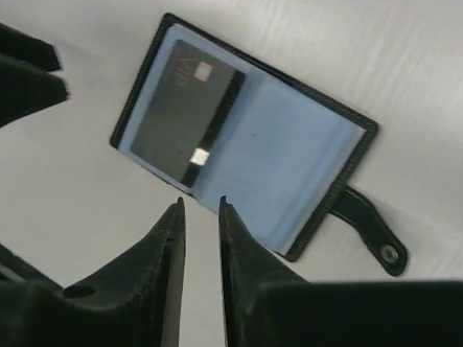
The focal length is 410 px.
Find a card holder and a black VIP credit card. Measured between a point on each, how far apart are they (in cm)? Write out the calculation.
Card holder: at (214, 120), depth ≈ 26.5 cm
Black VIP credit card: at (199, 88), depth ≈ 26.6 cm
Difference across the image ≈ 2.3 cm
Depth difference = 26.6 - 26.5 = 0.1 cm
Total distance = √(difference across the image² + depth difference²) = √(2.3² + 0.1²) = 2.3 cm
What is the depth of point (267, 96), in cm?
25.3
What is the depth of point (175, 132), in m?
0.277
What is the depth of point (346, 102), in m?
0.244
